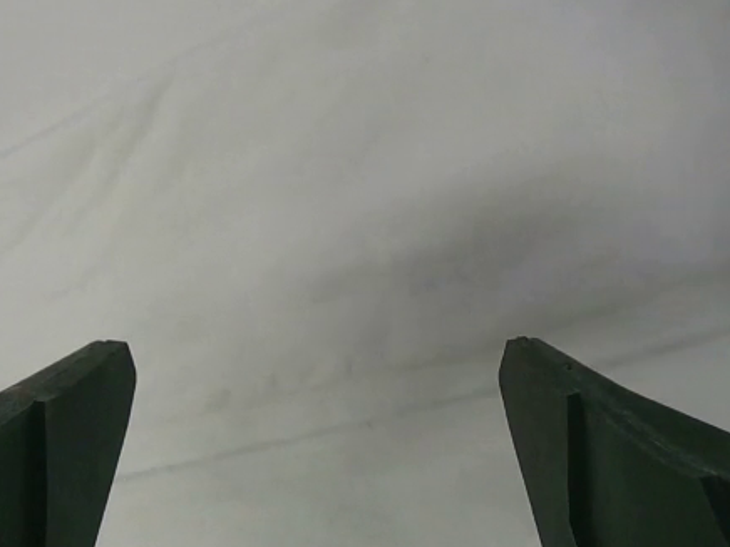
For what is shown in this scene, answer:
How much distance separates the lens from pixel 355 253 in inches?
8.25

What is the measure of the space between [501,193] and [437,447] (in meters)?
0.08

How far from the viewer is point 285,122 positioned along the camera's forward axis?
21.3 centimetres

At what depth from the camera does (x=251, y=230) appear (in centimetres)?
21.9

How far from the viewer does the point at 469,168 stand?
19.7 centimetres

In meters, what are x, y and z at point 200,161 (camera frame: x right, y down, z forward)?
(-0.057, -0.038, 0.223)

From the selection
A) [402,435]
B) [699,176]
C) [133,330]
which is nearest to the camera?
[699,176]

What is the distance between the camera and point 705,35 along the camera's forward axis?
6.93 inches

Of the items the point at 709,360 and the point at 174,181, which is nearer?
the point at 709,360

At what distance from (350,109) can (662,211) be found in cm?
9.6

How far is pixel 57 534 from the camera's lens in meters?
0.11

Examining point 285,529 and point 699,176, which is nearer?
point 699,176

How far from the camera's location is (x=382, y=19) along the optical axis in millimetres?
200

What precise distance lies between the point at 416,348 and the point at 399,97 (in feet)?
0.26

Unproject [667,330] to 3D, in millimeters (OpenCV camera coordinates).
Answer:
(84, 16, 185)

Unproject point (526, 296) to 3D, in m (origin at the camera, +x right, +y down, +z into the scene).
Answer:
(0.047, 0.007, 0.195)

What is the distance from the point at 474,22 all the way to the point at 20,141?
173 mm

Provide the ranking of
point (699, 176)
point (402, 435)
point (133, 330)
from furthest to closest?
point (133, 330) > point (402, 435) > point (699, 176)

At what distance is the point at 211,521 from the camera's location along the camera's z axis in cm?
23.5

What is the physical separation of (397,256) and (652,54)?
0.09 m

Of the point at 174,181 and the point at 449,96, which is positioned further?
the point at 174,181

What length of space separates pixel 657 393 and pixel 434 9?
0.423ft

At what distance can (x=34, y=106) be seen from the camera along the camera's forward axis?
0.24m
